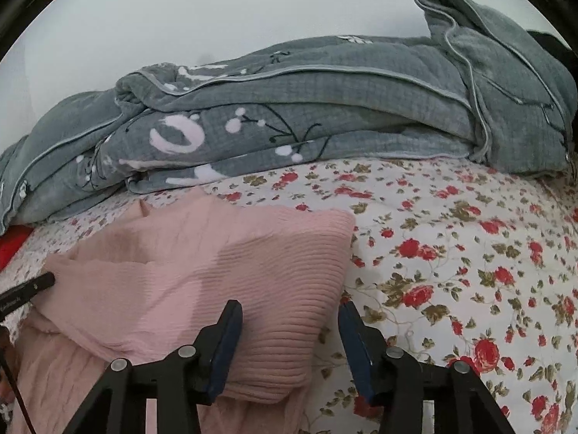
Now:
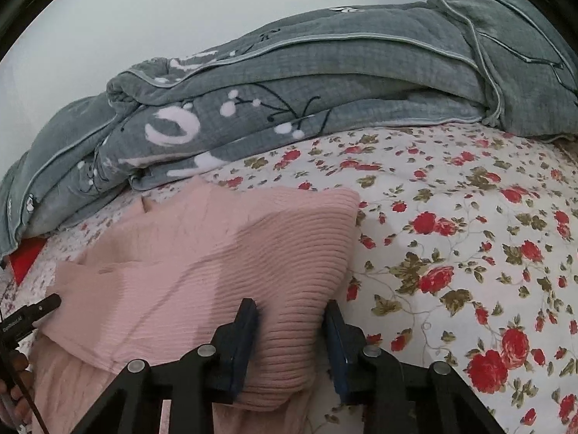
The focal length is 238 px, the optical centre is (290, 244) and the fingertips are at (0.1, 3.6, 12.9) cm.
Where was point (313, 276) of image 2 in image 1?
[312, 288]
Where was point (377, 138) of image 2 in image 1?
[370, 168]
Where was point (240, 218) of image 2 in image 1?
[241, 232]
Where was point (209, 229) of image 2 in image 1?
[210, 240]
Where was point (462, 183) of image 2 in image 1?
[445, 215]
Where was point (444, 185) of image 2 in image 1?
[429, 215]
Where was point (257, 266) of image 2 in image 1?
[254, 277]
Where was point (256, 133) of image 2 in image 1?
[257, 152]
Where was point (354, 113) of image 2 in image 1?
[351, 142]
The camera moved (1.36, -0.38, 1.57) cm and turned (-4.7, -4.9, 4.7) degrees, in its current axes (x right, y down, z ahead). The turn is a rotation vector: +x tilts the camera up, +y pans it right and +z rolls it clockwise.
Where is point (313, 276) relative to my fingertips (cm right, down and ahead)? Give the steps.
In image 1: (312, 288)
Lens distortion: small
With the camera's turn undone = (312, 288) rotated by (4.7, 4.9, -4.7) degrees = (335, 266)
Shift in x = 335 − 313 = 22 px
Pixels from centre = 335 − 290 = 45 px
Depth = (focal length × move right − pixels from centre × move ahead) ÷ shift = (238 × 1.36 − 45 × 1.57) ÷ 22 = (323.68 − 70.65) ÷ 22 = 253.03 ÷ 22 = 11.5 cm
Right of the camera = (x − centre x) × depth ÷ focal length = (313 − 290) × 11.5 ÷ 238 = 1.1 cm
Down from the camera = (y − centre y) × depth ÷ focal length = (276 − 244) × 11.5 ÷ 238 = 1.5 cm
Offset = (right, down, depth) − fingertips = (1.1, 1.5, 11.5) − (0.1, 3.6, 12.9) = (1.0, -2.1, -1.4) cm
Between the fingers? no
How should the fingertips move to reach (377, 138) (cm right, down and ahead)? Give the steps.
In image 1: (370, 168)
Lens distortion: too large to triangulate
Estimated depth ≈ 23.7 cm
Right of the camera ≈ 9.8 cm
Down from the camera ≈ -12.1 cm
Offset = (right, down, depth) − fingertips = (9.8, -12.1, 23.7) − (0.1, 3.6, 12.9) = (9.7, -15.7, 10.8) cm
Between the fingers? no
